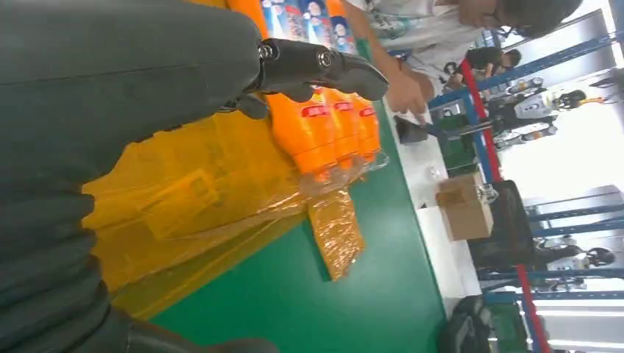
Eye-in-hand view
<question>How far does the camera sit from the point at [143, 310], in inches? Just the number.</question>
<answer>9.0</answer>
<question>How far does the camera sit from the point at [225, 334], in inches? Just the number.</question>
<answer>11.1</answer>
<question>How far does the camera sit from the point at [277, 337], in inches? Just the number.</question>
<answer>13.0</answer>
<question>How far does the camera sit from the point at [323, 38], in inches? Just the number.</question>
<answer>17.6</answer>
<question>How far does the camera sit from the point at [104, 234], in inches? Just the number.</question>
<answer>8.7</answer>
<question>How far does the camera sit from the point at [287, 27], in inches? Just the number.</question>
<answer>15.9</answer>
